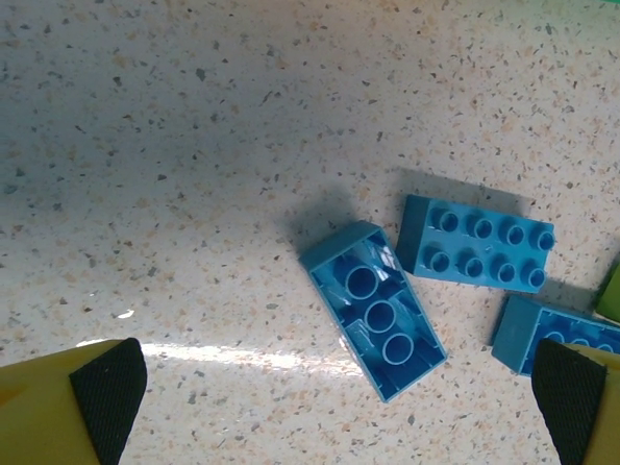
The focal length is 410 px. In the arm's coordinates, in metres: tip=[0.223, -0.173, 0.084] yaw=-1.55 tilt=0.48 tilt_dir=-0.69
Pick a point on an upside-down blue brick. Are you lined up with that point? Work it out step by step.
Upside-down blue brick: at (376, 310)
Going straight down, the gripper lands at: (280, 279)
Error right in the image ≈ 0.035 m
Error up in the image ≈ -0.011 m
Image right, in the arm's axes = (cos(yaw), sin(yaw)) = (cos(-1.55), sin(-1.55)) = (0.021, -1.000)
Image up, in the arm's axes = (-sin(yaw), cos(yaw)) = (1.000, 0.021)
Move = error right · image right + error up · image up = 0.035 · (0.021, -1.000) + (-0.011) · (1.000, 0.021) = (-0.010, -0.035) m
Goal = tip + move = (0.223, -0.173) + (-0.010, -0.035) = (0.213, -0.208) m
Distance to move = √((-0.010)² + (-0.035)²) = 0.036 m
Lined up (within 0.02 m)? 0.036 ≥ 0.02, so no
